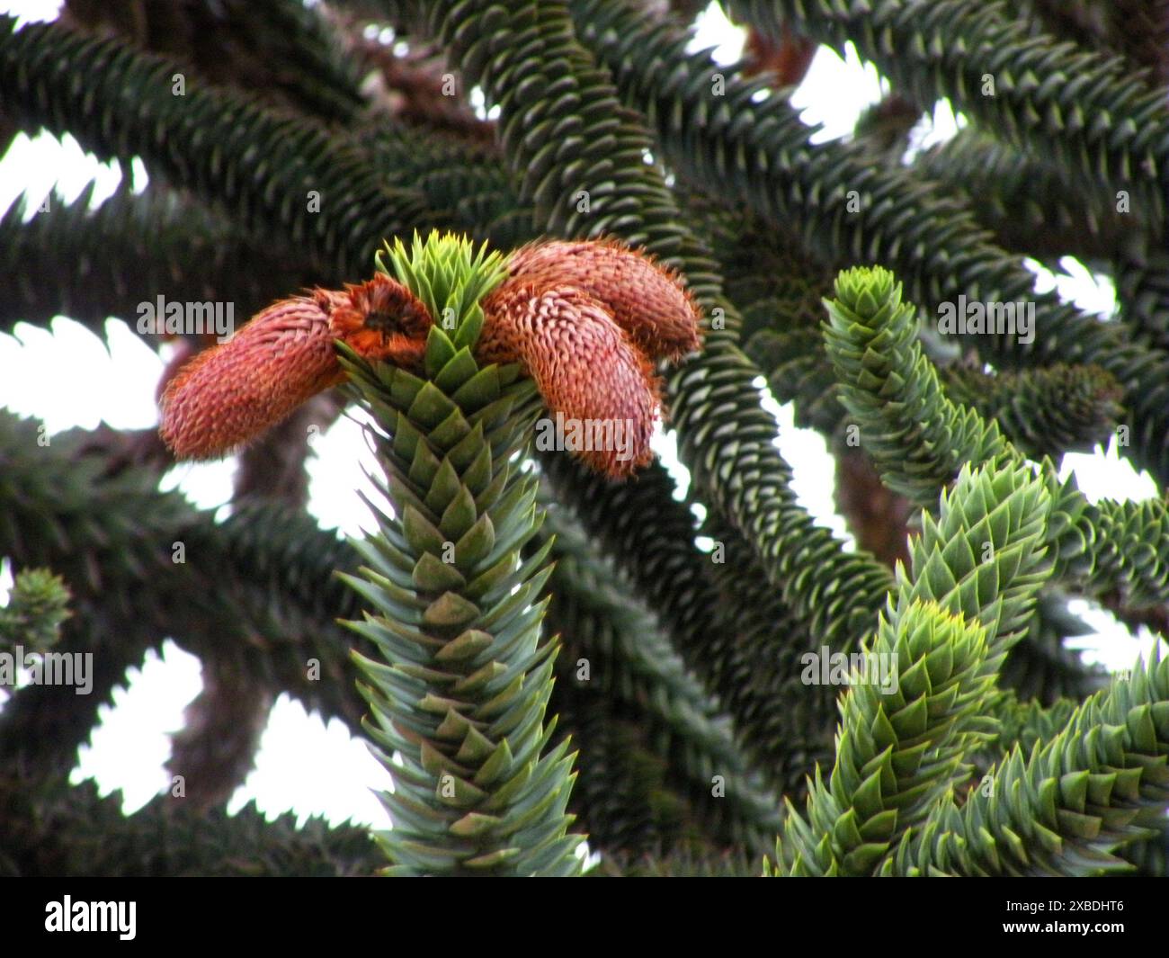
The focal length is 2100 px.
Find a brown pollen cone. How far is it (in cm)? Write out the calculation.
Position in the image: (285, 362)
Opposite edges: (159, 431), (414, 297)
Span in pixels = √((414 − 159)² + (431 − 297)²) = 288 px
Real span ≈ 11.0 cm
Depth = focal length × real span / span in pixels = 2100 × 11.0 / 288 = 80.2 cm
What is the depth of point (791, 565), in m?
1.12
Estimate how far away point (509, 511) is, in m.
0.84
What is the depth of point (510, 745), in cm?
82.2
